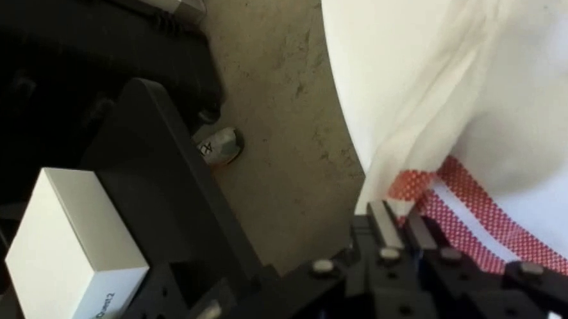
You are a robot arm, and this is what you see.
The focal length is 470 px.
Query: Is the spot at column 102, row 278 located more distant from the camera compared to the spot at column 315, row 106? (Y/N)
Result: N
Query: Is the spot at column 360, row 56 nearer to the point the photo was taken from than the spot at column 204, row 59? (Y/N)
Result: Y
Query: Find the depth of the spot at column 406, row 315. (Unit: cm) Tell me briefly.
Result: Roughly 9 centimetres from the viewpoint.
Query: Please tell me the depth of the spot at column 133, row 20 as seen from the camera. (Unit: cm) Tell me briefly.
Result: About 148 centimetres from the camera.
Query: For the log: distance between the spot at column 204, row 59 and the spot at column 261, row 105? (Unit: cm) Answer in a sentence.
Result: It's about 30 centimetres.
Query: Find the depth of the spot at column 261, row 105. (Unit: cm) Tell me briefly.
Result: Depth: 157 centimetres.
